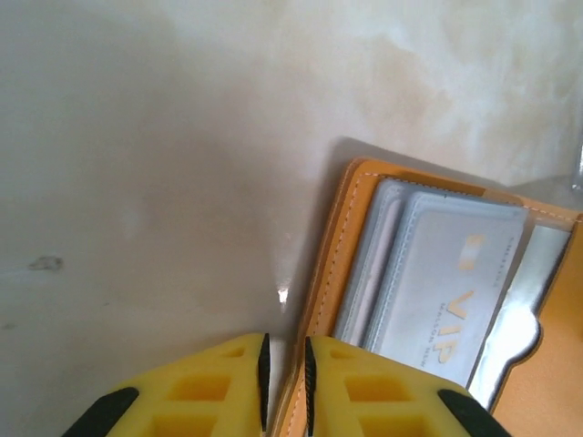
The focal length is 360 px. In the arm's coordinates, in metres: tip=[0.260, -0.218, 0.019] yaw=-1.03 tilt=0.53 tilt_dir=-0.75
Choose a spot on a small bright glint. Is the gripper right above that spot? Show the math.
Small bright glint: at (283, 295)
Going straight down, the gripper lands at: (277, 339)
Offset right in the picture ≈ 0.002 m
Offset up in the picture ≈ 0.013 m
Picture right, in the arm's axes = (cos(yaw), sin(yaw)) = (cos(-1.03), sin(-1.03)) = (0.515, -0.857)
Picture up, in the arm's axes = (-sin(yaw), cos(yaw)) = (0.857, 0.515)
Move = offset right × picture right + offset up × picture up = 0.002 × (0.515, -0.857) + 0.013 × (0.857, 0.515) = (0.012, 0.005) m
Goal = tip + move = (0.260, -0.218) + (0.012, 0.005) = (0.272, -0.213) m
Length of the move = √(0.012² + 0.005²) = 0.013 m
Lined up (within 0.02 m)? 0.013 < 0.02, so yes
